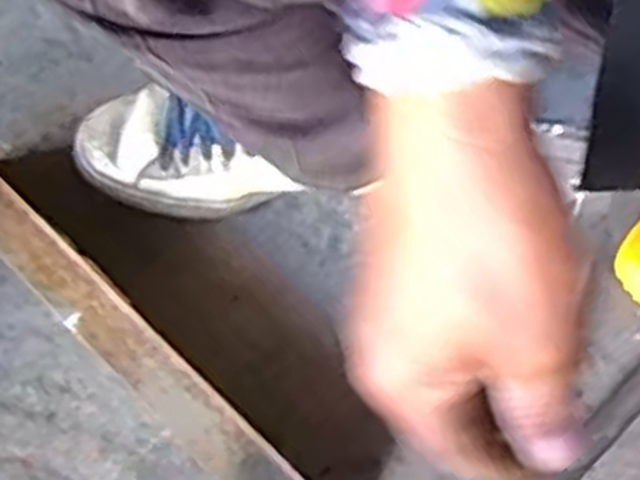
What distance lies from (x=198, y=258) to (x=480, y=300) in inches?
19.71

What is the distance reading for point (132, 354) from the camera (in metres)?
0.681

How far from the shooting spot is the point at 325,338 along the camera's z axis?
0.697 meters

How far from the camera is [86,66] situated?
824 mm

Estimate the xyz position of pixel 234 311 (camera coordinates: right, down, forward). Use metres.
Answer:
(-0.060, 0.052, 0.723)

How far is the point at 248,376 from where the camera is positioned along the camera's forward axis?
69.3cm

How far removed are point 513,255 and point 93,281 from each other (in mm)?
491

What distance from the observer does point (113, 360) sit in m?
0.684

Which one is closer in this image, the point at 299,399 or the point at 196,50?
the point at 196,50

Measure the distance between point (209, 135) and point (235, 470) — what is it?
8.95 inches

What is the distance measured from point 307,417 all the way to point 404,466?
0.243 ft

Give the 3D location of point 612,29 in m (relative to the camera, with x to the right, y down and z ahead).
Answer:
(0.106, -0.077, 0.351)

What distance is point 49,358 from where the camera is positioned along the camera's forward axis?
0.730 meters

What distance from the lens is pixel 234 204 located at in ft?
2.379

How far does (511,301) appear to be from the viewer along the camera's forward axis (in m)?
0.263

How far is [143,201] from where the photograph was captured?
2.445 feet

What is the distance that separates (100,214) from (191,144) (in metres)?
0.116

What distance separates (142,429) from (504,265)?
48.6 cm

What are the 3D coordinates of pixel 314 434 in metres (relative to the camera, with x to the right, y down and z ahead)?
(-0.003, 0.131, 0.668)
